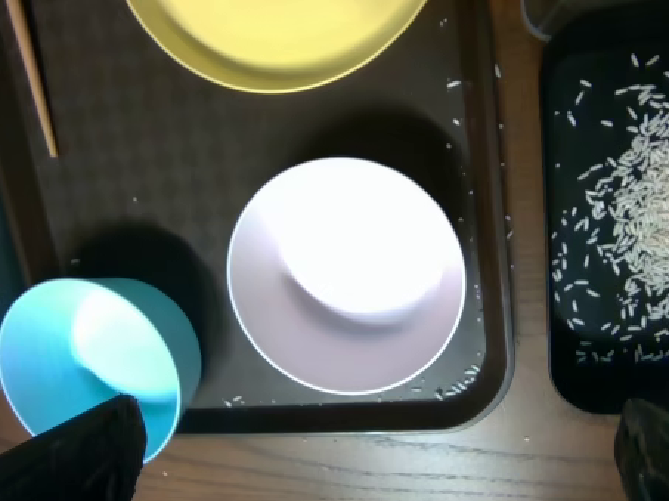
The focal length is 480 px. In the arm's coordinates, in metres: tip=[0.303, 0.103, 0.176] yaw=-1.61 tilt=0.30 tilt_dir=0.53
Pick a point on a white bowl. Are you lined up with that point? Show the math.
White bowl: pixel (346, 272)
Spot straight below the gripper: (427, 273)
Offset right in the picture ≈ -0.048 m
Offset up in the picture ≈ -0.003 m
Picture right, in the arm's axes = (cos(yaw), sin(yaw)) = (cos(-1.61), sin(-1.61)) = (-0.039, -0.999)
Picture up, in the arm's axes = (-sin(yaw), cos(yaw)) = (0.999, -0.039)
Move = offset right * picture right + offset up * picture up = -0.048 * (-0.039, -0.999) + (-0.003) * (0.999, -0.039) = (-0.001, 0.048) m
New position = tip + move = (0.303, 0.103) + (-0.001, 0.048) = (0.302, 0.151) m
Length of the move = sqrt((-0.001)^2 + 0.048^2) = 0.048 m
Lined up (within 0.02 m)? 0.048 >= 0.02, so no
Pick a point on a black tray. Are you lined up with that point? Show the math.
Black tray: pixel (176, 142)
Spot straight below the gripper: (427, 273)
Offset right in the picture ≈ -0.151 m
Offset up in the picture ≈ 0.071 m
Picture right, in the arm's axes = (cos(yaw), sin(yaw)) = (cos(-1.61), sin(-1.61)) = (-0.039, -0.999)
Picture up, in the arm's axes = (-sin(yaw), cos(yaw)) = (0.999, -0.039)
Move = offset right * picture right + offset up * picture up = -0.151 * (-0.039, -0.999) + 0.071 * (0.999, -0.039) = (0.077, 0.148) m
New position = tip + move = (0.303, 0.103) + (0.077, 0.148) = (0.380, 0.251) m
Length of the move = sqrt(0.077^2 + 0.148^2) = 0.167 m
Lined up (within 0.02 m)? 0.167 >= 0.02, so no
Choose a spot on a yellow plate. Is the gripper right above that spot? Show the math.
Yellow plate: pixel (257, 45)
Spot straight below the gripper: (427, 273)
Offset right in the picture ≈ -0.097 m
Offset up in the picture ≈ 0.123 m
Picture right, in the arm's axes = (cos(yaw), sin(yaw)) = (cos(-1.61), sin(-1.61)) = (-0.039, -0.999)
Picture up, in the arm's axes = (-sin(yaw), cos(yaw)) = (0.999, -0.039)
Move = offset right * picture right + offset up * picture up = -0.097 * (-0.039, -0.999) + 0.123 * (0.999, -0.039) = (0.127, 0.092) m
New position = tip + move = (0.303, 0.103) + (0.127, 0.092) = (0.430, 0.195) m
Length of the move = sqrt(0.127^2 + 0.092^2) = 0.157 m
Lined up (within 0.02 m)? 0.157 >= 0.02, so no
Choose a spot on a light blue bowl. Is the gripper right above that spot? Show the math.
Light blue bowl: pixel (55, 389)
Spot straight below the gripper: (427, 273)
Offset right in the picture ≈ -0.237 m
Offset up in the picture ≈ -0.084 m
Picture right, in the arm's axes = (cos(yaw), sin(yaw)) = (cos(-1.61), sin(-1.61)) = (-0.039, -0.999)
Picture up, in the arm's axes = (-sin(yaw), cos(yaw)) = (0.999, -0.039)
Move = offset right * picture right + offset up * picture up = -0.237 * (-0.039, -0.999) + (-0.084) * (0.999, -0.039) = (-0.075, 0.240) m
New position = tip + move = (0.303, 0.103) + (-0.075, 0.240) = (0.228, 0.343) m
Length of the move = sqrt((-0.075)^2 + 0.240^2) = 0.251 m
Lined up (within 0.02 m)? 0.251 >= 0.02, so no
